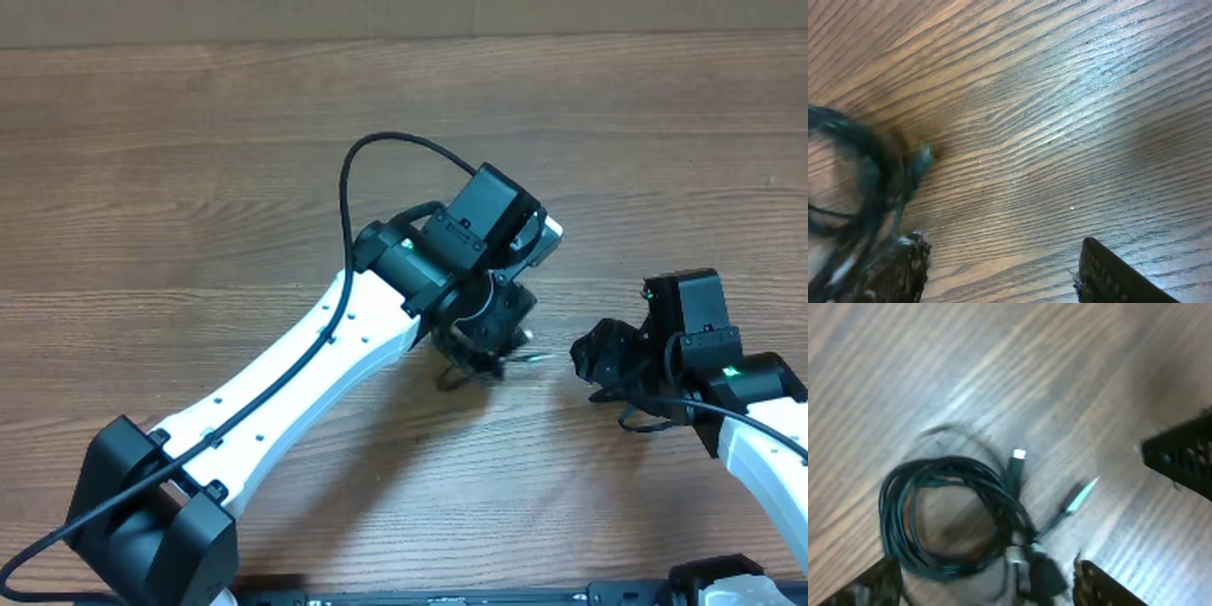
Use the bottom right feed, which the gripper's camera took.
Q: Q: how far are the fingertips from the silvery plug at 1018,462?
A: Roughly 158 mm.
